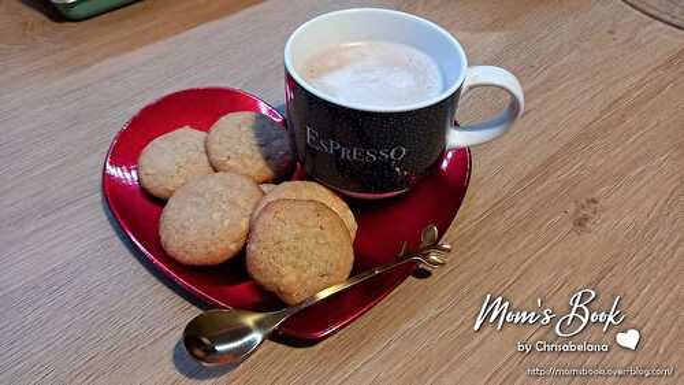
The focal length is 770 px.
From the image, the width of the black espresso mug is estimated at 88 millimeters.
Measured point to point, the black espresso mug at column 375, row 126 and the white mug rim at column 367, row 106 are 10 millimeters apart.
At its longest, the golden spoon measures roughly 117 millimeters.
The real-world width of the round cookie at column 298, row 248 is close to 47 millimeters.
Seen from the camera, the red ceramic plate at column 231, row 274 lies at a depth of 358 millimeters.
